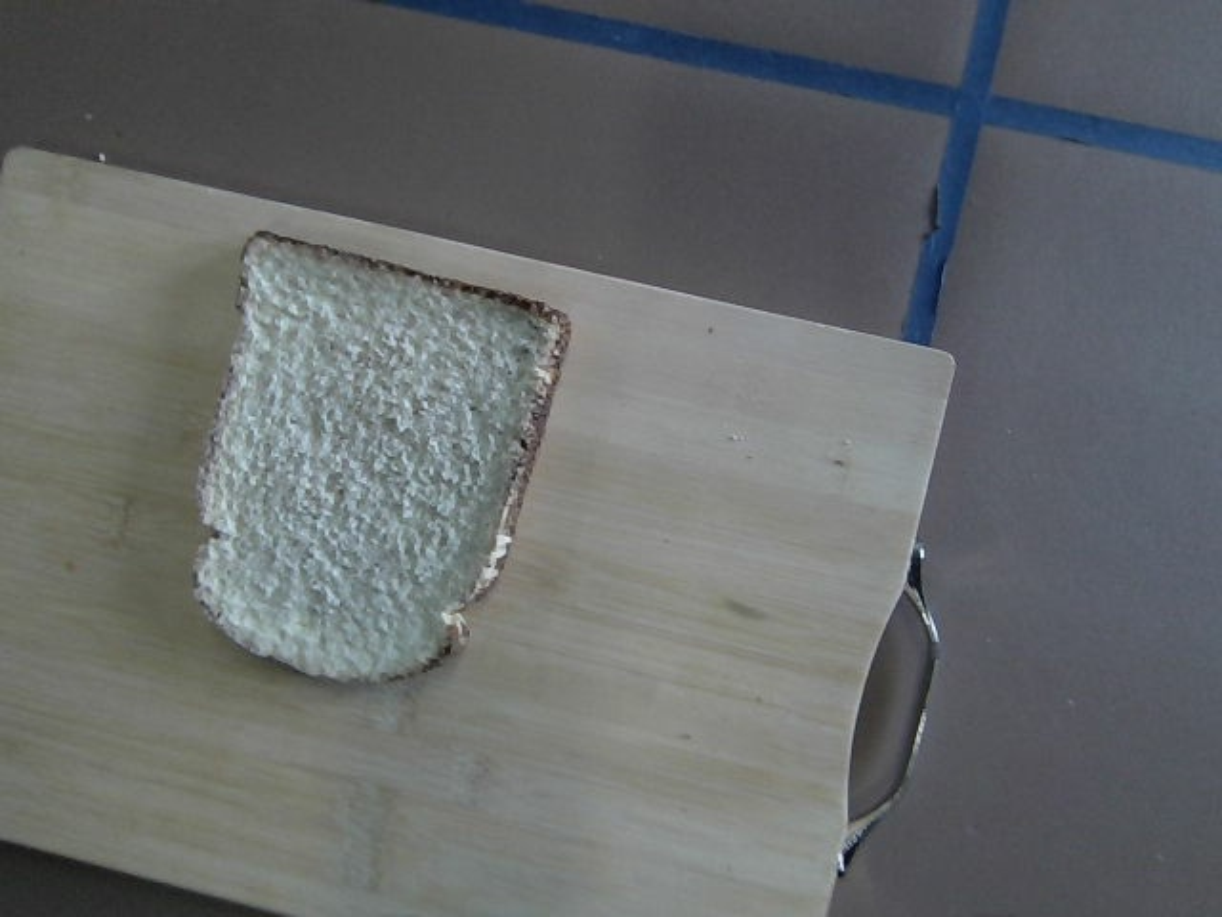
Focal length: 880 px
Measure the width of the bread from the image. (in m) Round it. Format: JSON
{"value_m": 0.11}
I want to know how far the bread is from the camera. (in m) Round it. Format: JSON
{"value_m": 0.30}
